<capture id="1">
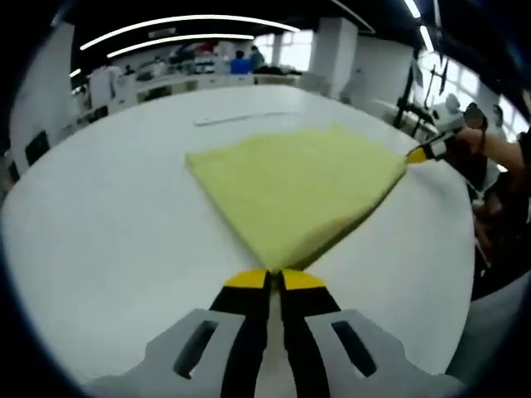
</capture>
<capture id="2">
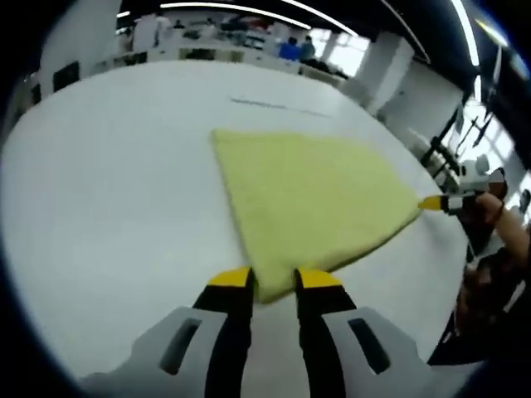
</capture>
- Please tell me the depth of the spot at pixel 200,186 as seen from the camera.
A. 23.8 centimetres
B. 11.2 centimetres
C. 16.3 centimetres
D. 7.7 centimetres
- C. 16.3 centimetres
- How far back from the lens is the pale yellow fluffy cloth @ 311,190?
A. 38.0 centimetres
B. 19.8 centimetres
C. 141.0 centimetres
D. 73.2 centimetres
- B. 19.8 centimetres
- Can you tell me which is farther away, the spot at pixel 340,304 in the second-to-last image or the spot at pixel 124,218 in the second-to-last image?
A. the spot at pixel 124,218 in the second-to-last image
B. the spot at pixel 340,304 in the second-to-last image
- A. the spot at pixel 124,218 in the second-to-last image
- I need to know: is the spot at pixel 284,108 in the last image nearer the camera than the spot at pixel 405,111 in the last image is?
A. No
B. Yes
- B. Yes
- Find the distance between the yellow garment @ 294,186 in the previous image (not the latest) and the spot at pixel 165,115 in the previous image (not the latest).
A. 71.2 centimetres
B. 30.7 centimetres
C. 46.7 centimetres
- C. 46.7 centimetres
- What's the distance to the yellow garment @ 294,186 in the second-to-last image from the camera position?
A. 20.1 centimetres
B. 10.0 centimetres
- A. 20.1 centimetres
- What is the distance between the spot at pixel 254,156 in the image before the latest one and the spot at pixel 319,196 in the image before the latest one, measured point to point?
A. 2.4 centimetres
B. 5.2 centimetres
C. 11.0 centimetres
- C. 11.0 centimetres
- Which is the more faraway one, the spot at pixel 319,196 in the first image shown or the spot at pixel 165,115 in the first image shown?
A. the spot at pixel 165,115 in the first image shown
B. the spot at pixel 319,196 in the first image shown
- A. the spot at pixel 165,115 in the first image shown
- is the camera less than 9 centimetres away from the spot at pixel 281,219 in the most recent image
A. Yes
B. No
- B. No
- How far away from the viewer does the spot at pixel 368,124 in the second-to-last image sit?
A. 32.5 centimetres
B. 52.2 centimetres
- B. 52.2 centimetres
